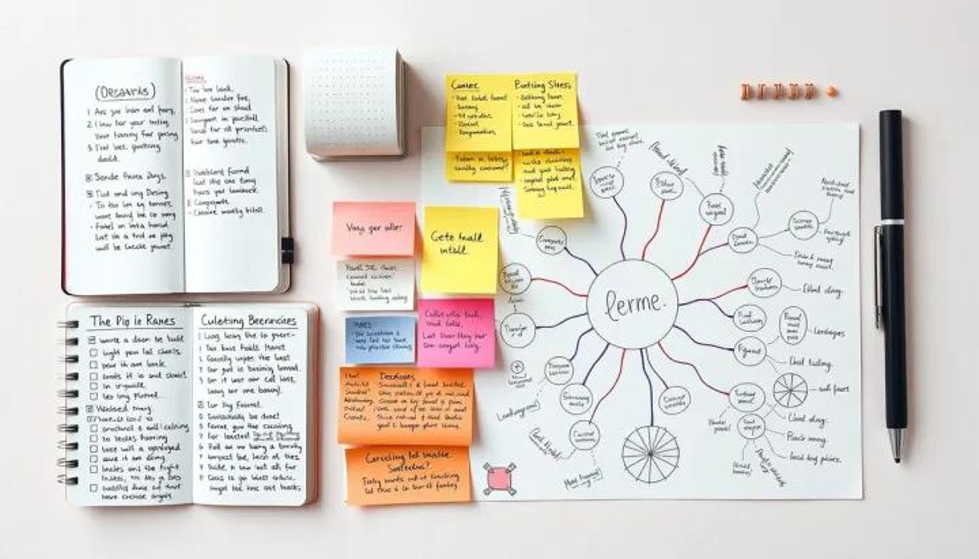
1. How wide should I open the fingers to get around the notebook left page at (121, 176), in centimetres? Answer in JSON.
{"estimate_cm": 6.2}
